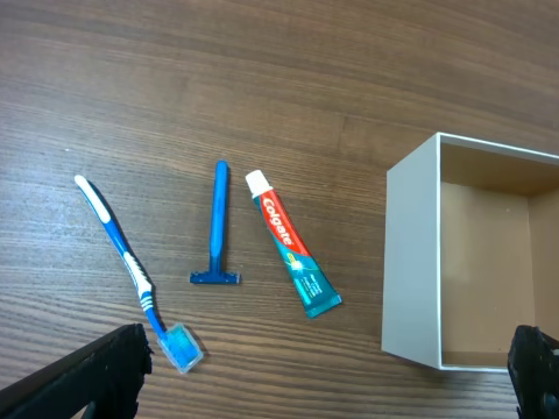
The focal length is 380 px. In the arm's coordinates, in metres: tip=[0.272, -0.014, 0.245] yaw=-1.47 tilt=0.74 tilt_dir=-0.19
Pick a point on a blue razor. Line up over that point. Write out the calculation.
Blue razor: at (214, 275)
Going straight down, the gripper lands at: (255, 316)
Offset right in the image ≈ -0.037 m
Offset up in the image ≈ 0.035 m
Image right, in the arm's axes = (cos(yaw), sin(yaw)) = (cos(-1.47), sin(-1.47)) = (0.101, -0.995)
Image up, in the arm's axes = (-sin(yaw), cos(yaw)) = (0.995, 0.101)
Move = offset right × image right + offset up × image up = -0.037 × (0.101, -0.995) + 0.035 × (0.995, 0.101) = (0.031, 0.040) m
New position = tip + move = (0.272, -0.014) + (0.031, 0.040) = (0.303, 0.026) m
Distance to move = √(0.031² + 0.040²) = 0.051 m
Lined up already (within 0.02 m)? 0.051 ≥ 0.02, so no
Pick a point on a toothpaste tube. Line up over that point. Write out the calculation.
Toothpaste tube: at (320, 297)
Going straight down, the gripper lands at: (255, 316)
Offset right in the image ≈ 0.058 m
Offset up in the image ≈ 0.017 m
Image right, in the arm's axes = (cos(yaw), sin(yaw)) = (cos(-1.47), sin(-1.47)) = (0.101, -0.995)
Image up, in the arm's axes = (-sin(yaw), cos(yaw)) = (0.995, 0.101)
Move = offset right × image right + offset up × image up = 0.058 × (0.101, -0.995) + 0.017 × (0.995, 0.101) = (0.023, -0.056) m
New position = tip + move = (0.272, -0.014) + (0.023, -0.056) = (0.295, -0.070) m
Distance to move = √(0.023² + (-0.056)²) = 0.061 m
Lined up already (within 0.02 m)? 0.061 ≥ 0.02, so no
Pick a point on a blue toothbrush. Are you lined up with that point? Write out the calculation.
Blue toothbrush: at (178, 343)
Going straight down, the gripper lands at: (255, 316)
Offset right in the image ≈ -0.062 m
Offset up in the image ≈ -0.022 m
Image right, in the arm's axes = (cos(yaw), sin(yaw)) = (cos(-1.47), sin(-1.47)) = (0.101, -0.995)
Image up, in the arm's axes = (-sin(yaw), cos(yaw)) = (0.995, 0.101)
Move = offset right × image right + offset up × image up = -0.062 × (0.101, -0.995) + (-0.022) × (0.995, 0.101) = (-0.028, 0.059) m
New position = tip + move = (0.272, -0.014) + (-0.028, 0.059) = (0.244, 0.045) m
Distance to move = √((-0.028)² + 0.059²) = 0.065 m
Lined up (within 0.02 m)? 0.065 ≥ 0.02, so no
